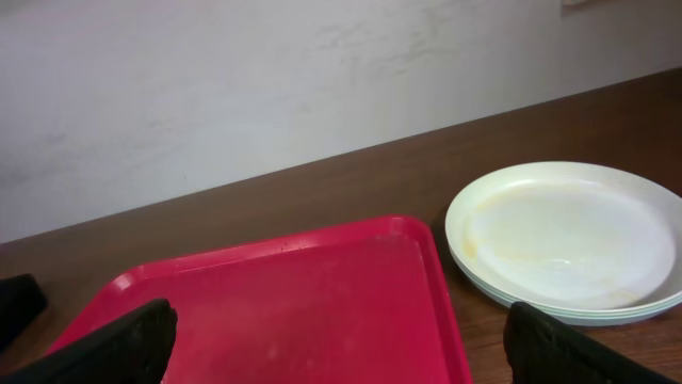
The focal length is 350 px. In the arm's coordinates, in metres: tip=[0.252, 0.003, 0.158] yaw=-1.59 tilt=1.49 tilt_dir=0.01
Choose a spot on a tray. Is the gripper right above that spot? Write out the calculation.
Tray: at (288, 309)
Where the gripper would land: below the image
Gap right in the image ≈ -0.101 m
Gap up in the image ≈ 0.170 m
Image right, in the arm's axes = (cos(yaw), sin(yaw)) = (cos(-1.59), sin(-1.59)) = (-0.019, -1.000)
Image up, in the arm's axes = (-sin(yaw), cos(yaw)) = (1.000, -0.019)
Move = gap right × image right + gap up × image up = -0.101 × (-0.019, -1.000) + 0.170 × (1.000, -0.019) = (0.172, 0.098) m
New position = tip + move = (0.252, 0.003) + (0.172, 0.098) = (0.424, 0.101) m
Length of the move = √(0.172² + 0.098²) = 0.198 m
Lined up (within 0.02 m)? 0.198 ≥ 0.02, so no
